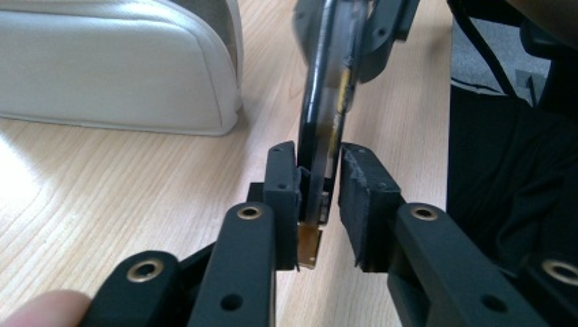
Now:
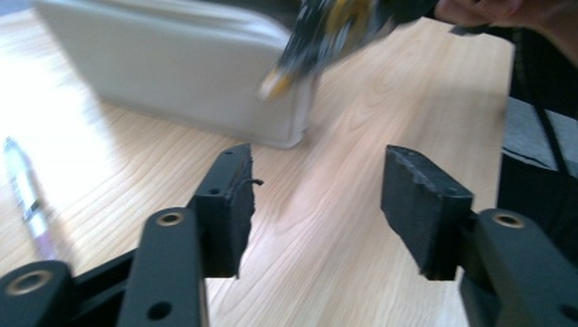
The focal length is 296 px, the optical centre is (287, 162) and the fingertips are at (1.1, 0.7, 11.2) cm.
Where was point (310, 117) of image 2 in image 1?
[243, 93]
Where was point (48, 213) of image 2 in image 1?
out of view
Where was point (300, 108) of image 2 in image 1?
[224, 90]
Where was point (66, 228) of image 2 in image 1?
out of view
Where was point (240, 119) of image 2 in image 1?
[161, 113]
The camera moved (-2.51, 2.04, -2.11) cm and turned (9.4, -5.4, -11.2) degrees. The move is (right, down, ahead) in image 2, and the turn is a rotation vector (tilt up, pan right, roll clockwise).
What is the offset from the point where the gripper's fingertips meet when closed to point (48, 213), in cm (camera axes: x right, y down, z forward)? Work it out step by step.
Same point in image 1: out of view, so can't triangulate
Depth ≈ 19.2 cm
Right of the camera ≈ -15.7 cm
Down from the camera ≈ 3.3 cm
From the fingertips = (right, down, depth) − fingertips = (-15.7, 3.3, 19.2) − (1.1, 0.7, 11.2) = (-16.8, 2.6, 8.0) cm
If I closed now, would that point be between the fingertips? no
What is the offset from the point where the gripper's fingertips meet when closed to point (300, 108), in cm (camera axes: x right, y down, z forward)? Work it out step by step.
Same point in image 1: (224, 90)
Lens distortion: small
With the camera's turn undone = (224, 90) rotated by (-9.4, 5.4, 11.2) degrees = (264, 133)
Parallax in x = 264 − 300 = -36 px
Pixels from centre = 264 − 287 = -23 px
Depth = (focal length × move right − pixels from centre × move ahead) / parallax = (296 × (-2.51) − (-23) × (-2.11)) / (-36) = (-742.96 − 48.53) / (-36) = -791.49 / (-36) = 22.0 cm
Right of the camera = (x − centre x) × depth / focal length = (300 − 287) × 22.0 / 296 = 1.0 cm
Down from the camera = (y − centre y) × depth / focal length = (108 − 162) × 22.0 / 296 = -4.0 cm
From the fingertips = (right, down, depth) − fingertips = (1.0, -4.0, 22.0) − (1.1, 0.7, 11.2) = (-0.1, -4.7, 10.8) cm
If I closed now, would that point be between the fingertips? no
